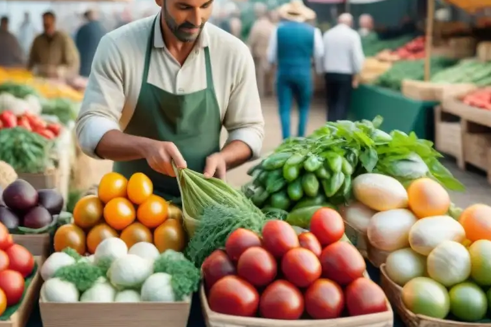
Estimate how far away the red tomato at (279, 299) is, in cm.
189.1
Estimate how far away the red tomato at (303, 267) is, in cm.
192.1
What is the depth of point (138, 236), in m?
2.312
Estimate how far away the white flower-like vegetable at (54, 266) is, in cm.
207.4
